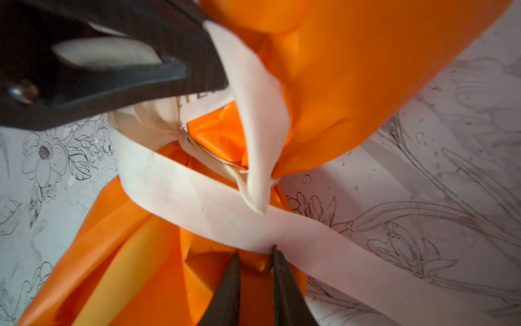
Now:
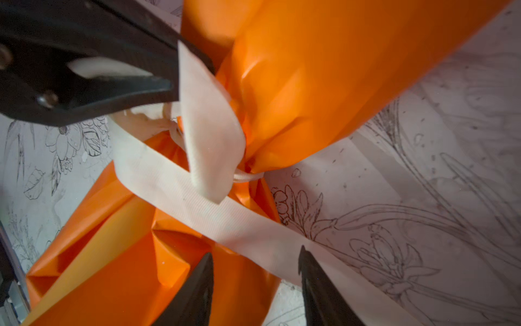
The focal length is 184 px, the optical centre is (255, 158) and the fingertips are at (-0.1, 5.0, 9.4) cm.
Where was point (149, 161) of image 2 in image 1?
[159, 170]
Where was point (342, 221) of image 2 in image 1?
[357, 222]
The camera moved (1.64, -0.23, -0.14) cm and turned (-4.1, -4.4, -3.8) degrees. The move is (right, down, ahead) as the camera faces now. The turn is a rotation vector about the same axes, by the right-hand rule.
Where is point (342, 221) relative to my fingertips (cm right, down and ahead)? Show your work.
Match in image 1: (357, 222)
Lens distortion: small
With the camera's turn undone = (357, 222) rotated by (4.1, 4.4, 3.8) degrees = (369, 217)
Shift in x = 369 − 342 = 27 px
Pixels from centre = 369 − 255 = 114 px
Depth = (focal length × move right − pixels from centre × move ahead) / shift = (184 × 1.64 − 114 × (-0.14)) / 27 = (301.76 − (-15.96)) / 27 = 317.72 / 27 = 11.8 cm
Right of the camera ≈ 5.6 cm
Down from the camera ≈ 3.8 cm
From the fingertips = (right, down, depth) − fingertips = (5.6, 3.8, 11.8) − (-0.1, 5.0, 9.4) = (5.7, -1.2, 2.4) cm
Would closing now pinch that exact spot? no
